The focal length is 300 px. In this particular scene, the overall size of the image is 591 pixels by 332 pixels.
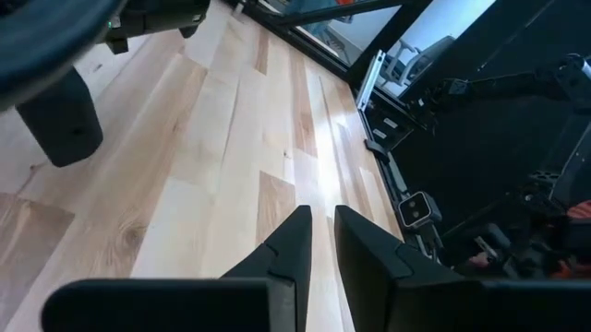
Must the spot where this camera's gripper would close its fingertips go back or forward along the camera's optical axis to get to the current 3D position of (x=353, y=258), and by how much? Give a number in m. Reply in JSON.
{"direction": "back", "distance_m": 0.027}

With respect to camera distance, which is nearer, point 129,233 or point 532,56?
point 129,233

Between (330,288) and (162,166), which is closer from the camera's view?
(162,166)

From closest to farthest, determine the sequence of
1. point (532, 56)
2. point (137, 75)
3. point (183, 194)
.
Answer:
point (183, 194) → point (137, 75) → point (532, 56)

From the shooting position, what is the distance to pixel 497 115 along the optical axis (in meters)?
2.245

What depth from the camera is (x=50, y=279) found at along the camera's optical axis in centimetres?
16.4

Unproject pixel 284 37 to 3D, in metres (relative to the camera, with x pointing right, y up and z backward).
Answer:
(-0.028, 0.297, -0.672)

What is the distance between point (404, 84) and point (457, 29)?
736mm

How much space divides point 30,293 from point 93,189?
7.4 cm

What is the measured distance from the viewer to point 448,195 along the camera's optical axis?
7.711 feet

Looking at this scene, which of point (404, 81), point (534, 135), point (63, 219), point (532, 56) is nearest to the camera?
point (63, 219)

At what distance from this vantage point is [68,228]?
0.185 m

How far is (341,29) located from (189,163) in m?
0.586

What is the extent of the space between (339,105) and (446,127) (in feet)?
7.667

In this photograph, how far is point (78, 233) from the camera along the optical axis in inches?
7.33

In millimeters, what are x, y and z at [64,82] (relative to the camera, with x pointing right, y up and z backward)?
(-100, 37, -127)

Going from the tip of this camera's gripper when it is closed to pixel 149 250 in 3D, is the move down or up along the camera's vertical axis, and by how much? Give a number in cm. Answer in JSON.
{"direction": "down", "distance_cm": 3.7}

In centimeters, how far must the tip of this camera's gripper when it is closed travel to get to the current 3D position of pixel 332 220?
24.7

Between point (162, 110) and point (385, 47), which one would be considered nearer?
point (162, 110)

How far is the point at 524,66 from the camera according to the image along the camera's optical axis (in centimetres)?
219.5

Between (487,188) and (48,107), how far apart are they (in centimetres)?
246.2

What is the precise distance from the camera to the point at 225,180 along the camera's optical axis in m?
0.291

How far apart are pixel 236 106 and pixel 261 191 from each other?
0.135 metres

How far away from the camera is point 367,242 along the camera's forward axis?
7.5cm

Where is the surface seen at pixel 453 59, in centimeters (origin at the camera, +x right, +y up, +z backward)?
(148.7, 104.2, -282.0)

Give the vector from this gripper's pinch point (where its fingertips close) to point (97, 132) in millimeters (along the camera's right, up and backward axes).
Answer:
(-120, 39, -53)

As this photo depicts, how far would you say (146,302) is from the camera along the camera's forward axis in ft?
0.116
